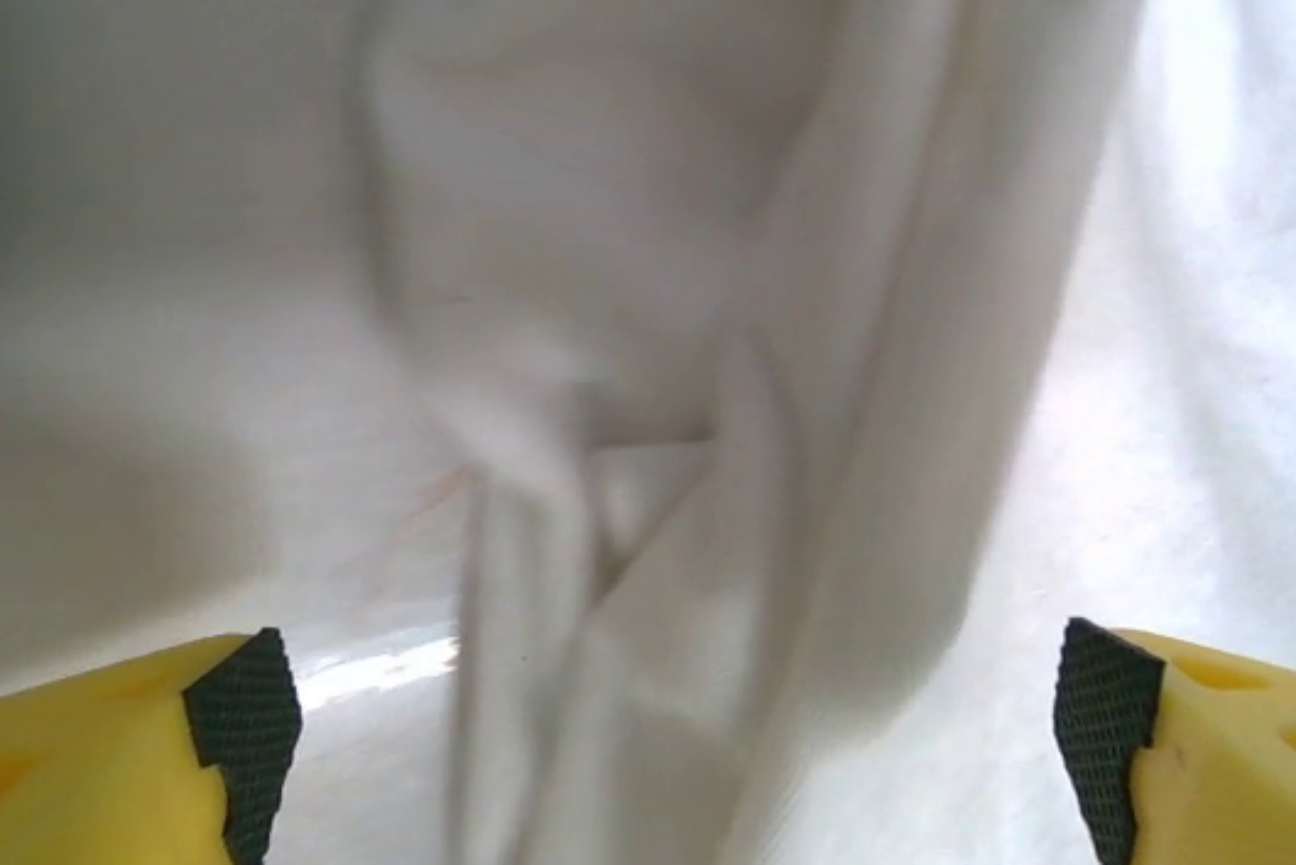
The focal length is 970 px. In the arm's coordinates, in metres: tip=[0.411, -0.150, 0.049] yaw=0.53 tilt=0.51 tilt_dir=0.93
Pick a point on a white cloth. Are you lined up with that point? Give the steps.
White cloth: at (765, 42)
Going straight down, the gripper lands at: (569, 562)
Error right in the picture ≈ 0.025 m
Error up in the picture ≈ 0.061 m
Picture right, in the arm's axes = (cos(yaw), sin(yaw)) = (cos(0.53), sin(0.53)) = (0.863, 0.506)
Picture up, in the arm's axes = (-sin(yaw), cos(yaw)) = (-0.506, 0.863)
Move = error right × picture right + error up × picture up = 0.025 × (0.863, 0.506) + 0.061 × (-0.506, 0.863) = (-0.009, 0.065) m
New position = tip + move = (0.411, -0.150) + (-0.009, 0.065) = (0.402, -0.085) m
Length of the move = √((-0.009)² + 0.065²) = 0.066 m
Lined up (within 0.02 m)? 0.066 ≥ 0.02, so no
